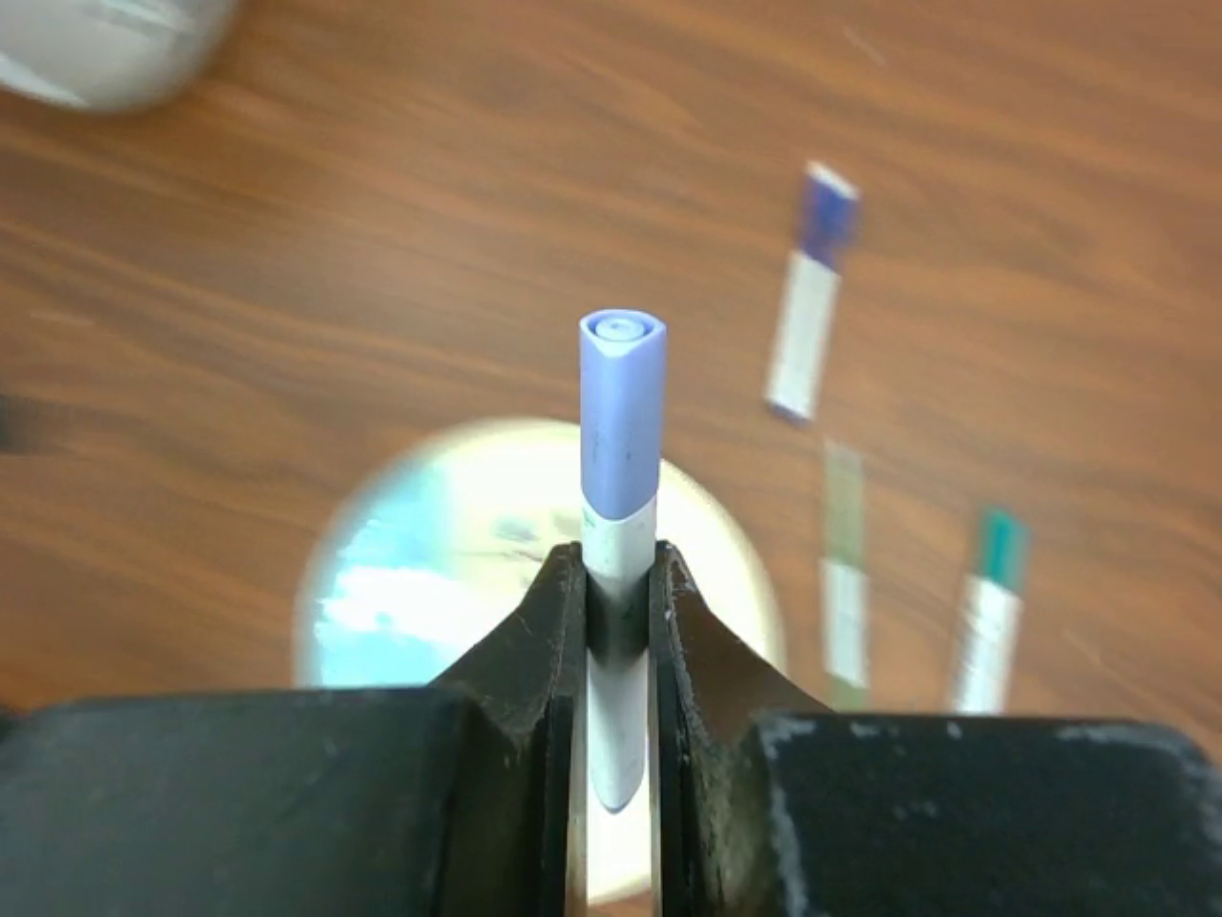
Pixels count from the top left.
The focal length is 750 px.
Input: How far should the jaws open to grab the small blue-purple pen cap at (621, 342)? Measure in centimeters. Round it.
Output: 1 cm.
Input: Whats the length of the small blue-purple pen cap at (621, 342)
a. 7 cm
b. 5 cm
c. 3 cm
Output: c
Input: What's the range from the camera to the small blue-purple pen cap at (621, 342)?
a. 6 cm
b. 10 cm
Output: b
